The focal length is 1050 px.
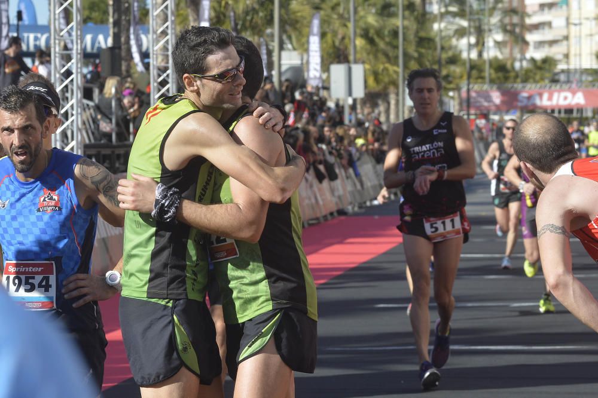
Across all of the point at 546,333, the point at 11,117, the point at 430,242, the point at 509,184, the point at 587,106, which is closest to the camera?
the point at 11,117

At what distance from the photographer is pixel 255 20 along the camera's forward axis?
107 feet

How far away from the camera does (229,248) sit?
12.5ft

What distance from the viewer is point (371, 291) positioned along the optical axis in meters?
11.8

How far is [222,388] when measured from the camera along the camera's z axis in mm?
3965

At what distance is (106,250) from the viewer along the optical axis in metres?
11.6

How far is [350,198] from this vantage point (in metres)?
24.7

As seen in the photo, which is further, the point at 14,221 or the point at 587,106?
the point at 587,106

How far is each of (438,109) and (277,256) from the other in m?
4.04

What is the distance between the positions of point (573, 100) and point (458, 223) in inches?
2753

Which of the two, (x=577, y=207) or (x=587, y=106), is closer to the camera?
(x=577, y=207)

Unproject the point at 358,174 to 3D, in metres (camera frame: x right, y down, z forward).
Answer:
(1.47, -0.61, 25.92)

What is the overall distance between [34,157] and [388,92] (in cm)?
5182

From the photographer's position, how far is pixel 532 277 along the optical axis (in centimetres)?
1287

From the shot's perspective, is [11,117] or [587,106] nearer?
[11,117]

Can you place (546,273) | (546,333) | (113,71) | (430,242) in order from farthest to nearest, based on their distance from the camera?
(113,71) → (546,333) → (430,242) → (546,273)

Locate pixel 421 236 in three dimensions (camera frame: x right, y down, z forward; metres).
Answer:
(0.84, 0.26, 7.19)

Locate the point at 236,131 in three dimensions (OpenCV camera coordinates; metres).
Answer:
(-0.23, -0.24, 3.81)

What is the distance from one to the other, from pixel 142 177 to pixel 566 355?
5099mm

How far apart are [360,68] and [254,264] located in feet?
82.7

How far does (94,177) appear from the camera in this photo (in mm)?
4426

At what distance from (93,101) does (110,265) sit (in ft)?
27.4

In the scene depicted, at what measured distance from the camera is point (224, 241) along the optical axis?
382 cm
